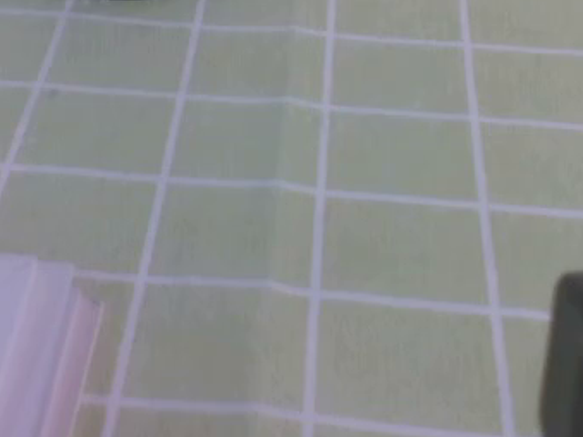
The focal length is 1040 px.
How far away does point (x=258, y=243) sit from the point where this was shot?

From the viewpoint of this photo, point (x=258, y=243) is 29.2 cm away.

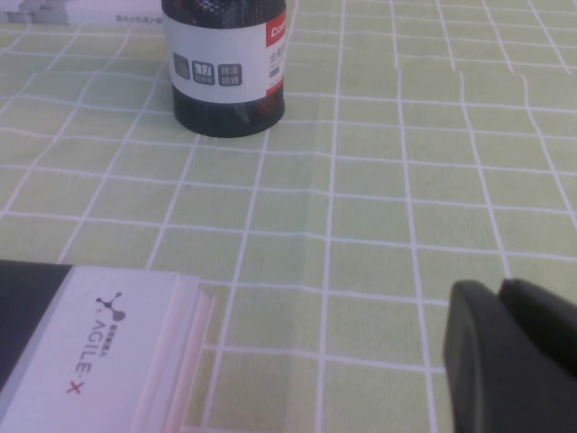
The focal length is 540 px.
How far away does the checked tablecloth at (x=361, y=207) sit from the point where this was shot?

From the viewpoint of this photo, the checked tablecloth at (x=361, y=207) is 32.7 cm away.

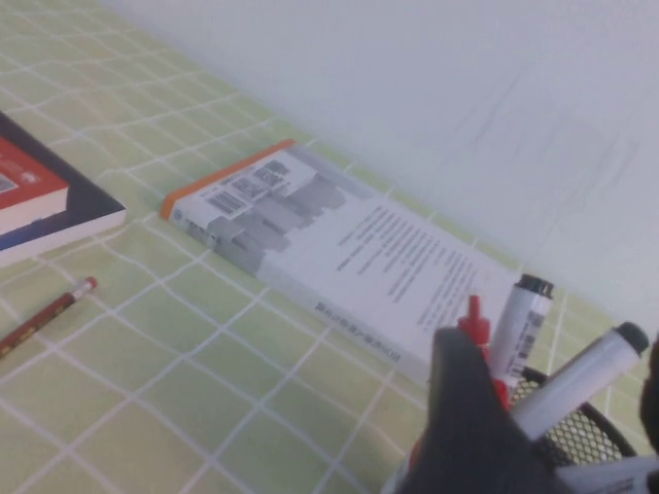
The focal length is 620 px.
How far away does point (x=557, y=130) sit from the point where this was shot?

From the viewpoint of this photo, point (x=557, y=130) is 55.8 cm away.

